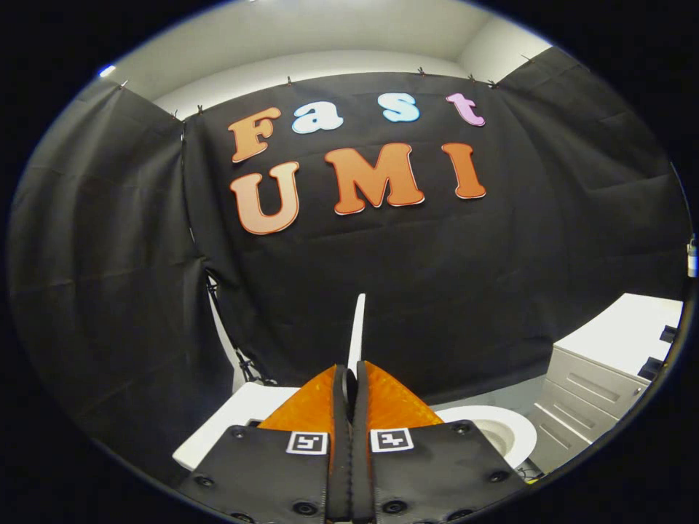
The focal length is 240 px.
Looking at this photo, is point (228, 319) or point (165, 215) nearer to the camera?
point (165, 215)

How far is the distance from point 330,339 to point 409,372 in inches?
18.25

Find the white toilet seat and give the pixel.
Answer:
(518, 429)

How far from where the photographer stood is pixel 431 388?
109.8cm

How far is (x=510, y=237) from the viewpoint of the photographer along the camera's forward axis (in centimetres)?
98.1

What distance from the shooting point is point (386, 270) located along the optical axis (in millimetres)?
1024

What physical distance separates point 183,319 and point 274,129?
1093 millimetres

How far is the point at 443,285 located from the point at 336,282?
486 mm

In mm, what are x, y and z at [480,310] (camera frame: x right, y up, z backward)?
(646, -266, -1024)

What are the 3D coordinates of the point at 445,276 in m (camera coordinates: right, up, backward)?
(0.432, -0.070, -1.015)

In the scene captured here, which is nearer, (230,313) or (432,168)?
(432,168)

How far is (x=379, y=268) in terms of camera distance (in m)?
1.025

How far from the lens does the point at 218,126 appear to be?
0.978 m

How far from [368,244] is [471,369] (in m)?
0.961

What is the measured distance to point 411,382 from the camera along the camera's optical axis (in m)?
1.100

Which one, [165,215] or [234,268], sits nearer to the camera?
[165,215]

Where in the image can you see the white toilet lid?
(357, 331)

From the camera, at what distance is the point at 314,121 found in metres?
0.959

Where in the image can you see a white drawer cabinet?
(594, 386)

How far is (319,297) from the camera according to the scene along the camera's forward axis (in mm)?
1075

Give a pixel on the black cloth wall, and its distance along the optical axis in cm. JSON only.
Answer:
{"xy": [459, 276], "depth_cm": 101.2}
